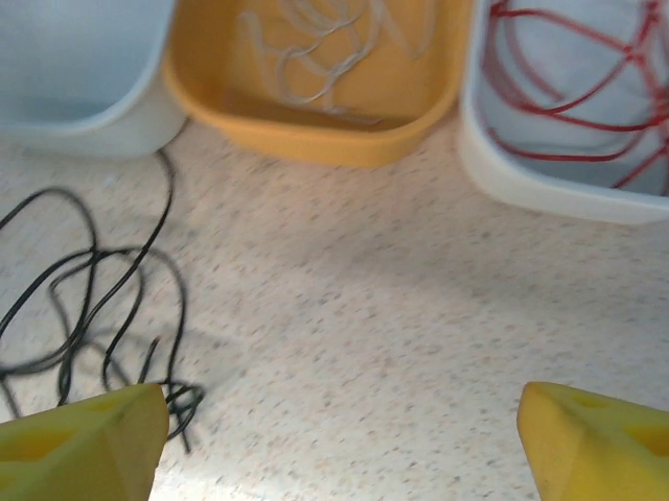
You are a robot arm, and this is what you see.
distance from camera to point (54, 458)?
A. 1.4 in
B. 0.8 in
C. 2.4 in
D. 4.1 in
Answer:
C
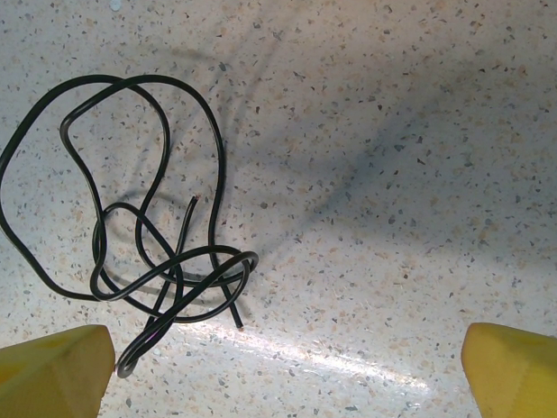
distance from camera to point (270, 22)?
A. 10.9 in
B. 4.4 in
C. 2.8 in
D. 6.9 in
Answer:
D
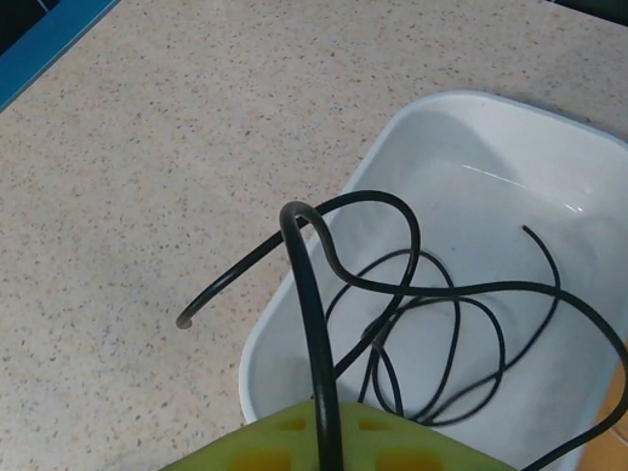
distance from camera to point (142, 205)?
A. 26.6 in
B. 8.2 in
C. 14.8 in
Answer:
C
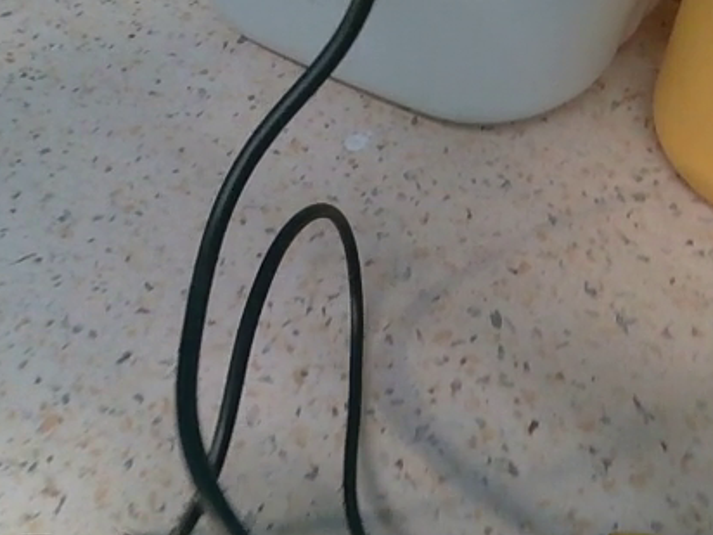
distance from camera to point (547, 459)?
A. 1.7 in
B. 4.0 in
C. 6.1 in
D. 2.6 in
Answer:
C
